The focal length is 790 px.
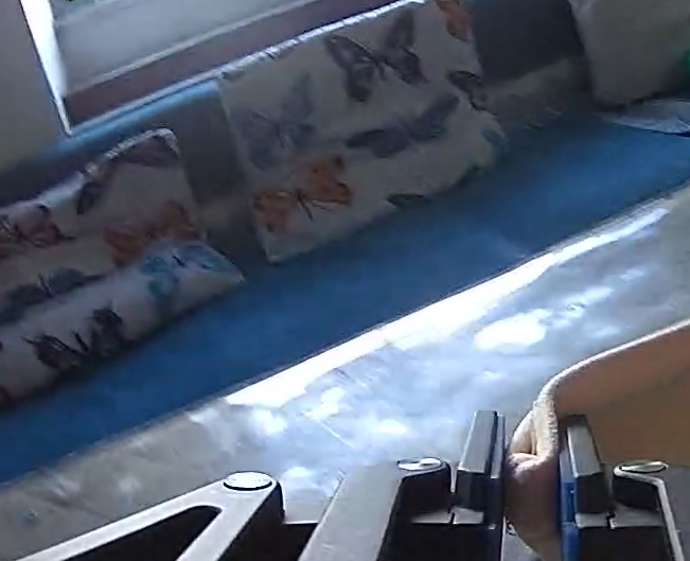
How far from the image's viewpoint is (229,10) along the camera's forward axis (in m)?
2.369

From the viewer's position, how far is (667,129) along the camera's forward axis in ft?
5.149

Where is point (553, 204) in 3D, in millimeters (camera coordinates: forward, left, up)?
(1435, -389, 143)

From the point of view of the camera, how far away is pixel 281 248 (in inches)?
66.18

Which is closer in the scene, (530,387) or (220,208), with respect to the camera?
(530,387)

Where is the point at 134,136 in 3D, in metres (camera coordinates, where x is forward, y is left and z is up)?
(1.731, 0.488, 0.315)

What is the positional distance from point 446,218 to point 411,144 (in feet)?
0.824

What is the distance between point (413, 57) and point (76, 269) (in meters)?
0.881

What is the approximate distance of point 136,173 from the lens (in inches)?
65.77

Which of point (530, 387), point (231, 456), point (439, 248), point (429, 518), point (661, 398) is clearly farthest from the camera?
point (439, 248)

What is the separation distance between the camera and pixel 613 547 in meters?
0.097

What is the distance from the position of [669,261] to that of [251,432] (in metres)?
0.279

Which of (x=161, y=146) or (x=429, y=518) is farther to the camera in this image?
(x=161, y=146)

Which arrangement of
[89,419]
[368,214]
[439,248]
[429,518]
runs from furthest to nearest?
[368,214], [439,248], [89,419], [429,518]

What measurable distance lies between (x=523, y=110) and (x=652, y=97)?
0.324m

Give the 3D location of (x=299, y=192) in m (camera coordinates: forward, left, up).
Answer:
(1.709, 0.101, 0.188)

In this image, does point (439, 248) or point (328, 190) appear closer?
point (439, 248)

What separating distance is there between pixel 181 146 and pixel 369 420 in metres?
1.412

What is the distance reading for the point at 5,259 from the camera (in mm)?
1612

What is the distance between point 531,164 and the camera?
1.659 metres

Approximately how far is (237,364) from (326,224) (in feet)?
1.627

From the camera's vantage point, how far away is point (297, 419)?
1.511 ft

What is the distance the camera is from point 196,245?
1.677m
